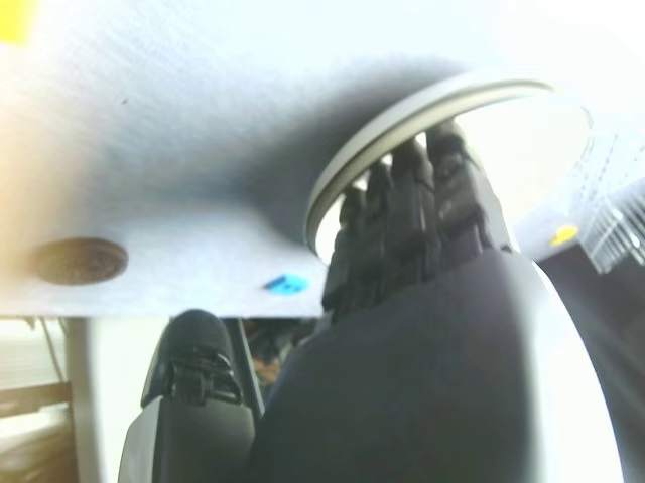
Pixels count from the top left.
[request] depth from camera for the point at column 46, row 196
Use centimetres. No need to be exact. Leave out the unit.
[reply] 14
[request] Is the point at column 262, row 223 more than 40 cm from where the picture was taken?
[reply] nope
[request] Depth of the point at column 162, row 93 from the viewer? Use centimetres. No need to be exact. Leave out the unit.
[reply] 13
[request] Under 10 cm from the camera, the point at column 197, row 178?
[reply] nope
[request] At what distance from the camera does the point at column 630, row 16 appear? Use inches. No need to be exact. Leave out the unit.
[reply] 7
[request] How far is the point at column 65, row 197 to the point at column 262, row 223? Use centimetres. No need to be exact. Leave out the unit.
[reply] 11
